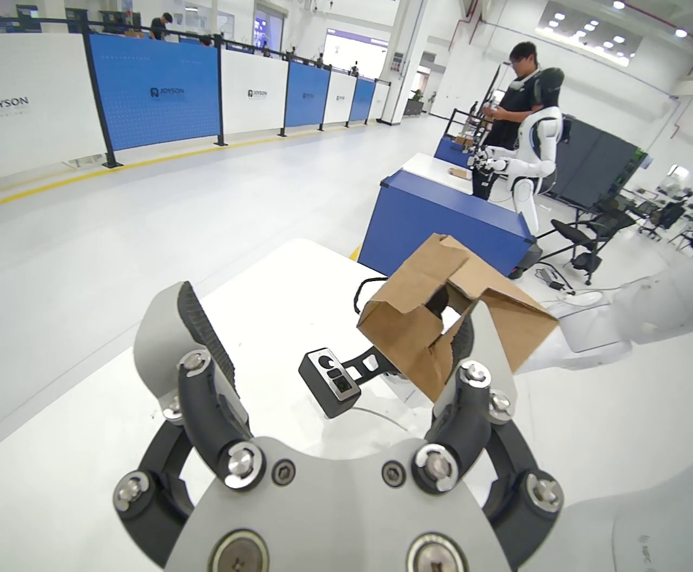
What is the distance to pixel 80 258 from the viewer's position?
1.46 m

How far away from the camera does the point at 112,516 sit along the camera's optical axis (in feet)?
0.94

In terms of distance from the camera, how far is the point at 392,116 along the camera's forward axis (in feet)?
20.82

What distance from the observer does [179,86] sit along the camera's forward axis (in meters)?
2.56

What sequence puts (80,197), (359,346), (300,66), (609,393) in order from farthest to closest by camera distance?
(300,66) > (80,197) > (609,393) > (359,346)

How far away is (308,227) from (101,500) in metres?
2.17

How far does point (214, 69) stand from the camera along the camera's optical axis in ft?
9.17

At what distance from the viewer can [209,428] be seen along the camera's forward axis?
63 millimetres

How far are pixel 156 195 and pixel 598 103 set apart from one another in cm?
800.5

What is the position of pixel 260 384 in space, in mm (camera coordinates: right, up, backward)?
(-136, -164, -460)

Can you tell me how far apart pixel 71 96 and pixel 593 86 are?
27.232ft

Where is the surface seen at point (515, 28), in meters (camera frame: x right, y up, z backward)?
(3.694, 5.473, -4.799)

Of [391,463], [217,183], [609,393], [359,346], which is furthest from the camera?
[217,183]

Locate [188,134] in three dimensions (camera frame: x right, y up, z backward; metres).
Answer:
(-1.732, 1.844, -2.905)

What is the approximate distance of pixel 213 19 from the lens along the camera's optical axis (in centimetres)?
368.2

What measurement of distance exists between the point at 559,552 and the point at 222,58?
4255 mm

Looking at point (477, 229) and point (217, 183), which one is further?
point (217, 183)

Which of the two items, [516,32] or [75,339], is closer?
[75,339]

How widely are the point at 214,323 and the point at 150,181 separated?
254.3 cm

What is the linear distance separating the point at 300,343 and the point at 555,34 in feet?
26.36

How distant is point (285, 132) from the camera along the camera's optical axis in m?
4.54

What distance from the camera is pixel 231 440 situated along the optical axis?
6.2 centimetres

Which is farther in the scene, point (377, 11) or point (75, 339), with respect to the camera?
point (377, 11)
